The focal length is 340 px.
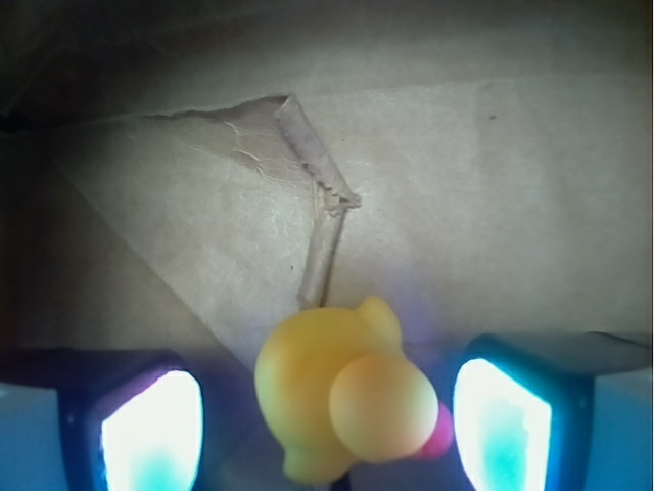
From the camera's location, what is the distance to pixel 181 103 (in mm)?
105

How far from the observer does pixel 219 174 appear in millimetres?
101

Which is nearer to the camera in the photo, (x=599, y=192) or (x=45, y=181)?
(x=599, y=192)

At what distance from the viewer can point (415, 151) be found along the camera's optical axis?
91 mm

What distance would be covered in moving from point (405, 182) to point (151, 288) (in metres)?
0.080

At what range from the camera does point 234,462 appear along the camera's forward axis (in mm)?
92

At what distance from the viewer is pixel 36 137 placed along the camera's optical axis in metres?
0.115

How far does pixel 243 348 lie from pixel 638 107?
0.127 m

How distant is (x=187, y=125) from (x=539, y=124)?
0.101 m

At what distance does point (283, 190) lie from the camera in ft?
0.317

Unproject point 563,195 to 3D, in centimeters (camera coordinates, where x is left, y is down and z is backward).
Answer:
(-6.5, -1.4, -8.3)

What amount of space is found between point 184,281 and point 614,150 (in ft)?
0.407

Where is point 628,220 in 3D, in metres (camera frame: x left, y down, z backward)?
(-0.082, -0.008, -0.079)

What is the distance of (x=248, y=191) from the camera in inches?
3.87

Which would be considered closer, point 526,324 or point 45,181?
point 526,324

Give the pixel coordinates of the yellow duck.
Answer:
(342, 403)

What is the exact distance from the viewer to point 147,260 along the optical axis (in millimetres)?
103
